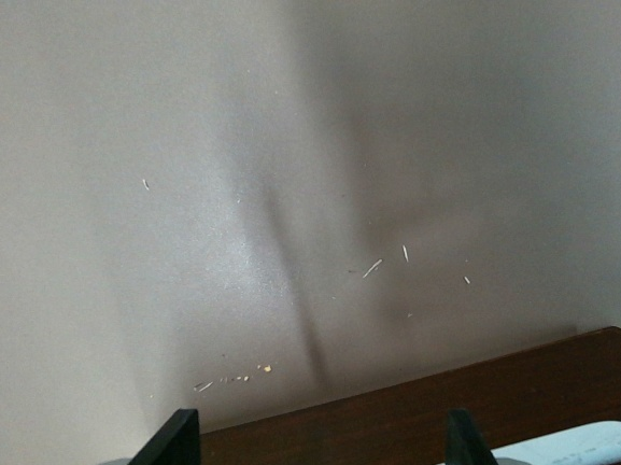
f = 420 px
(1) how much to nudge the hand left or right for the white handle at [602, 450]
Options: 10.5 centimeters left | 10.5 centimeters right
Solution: 10.5 centimeters right
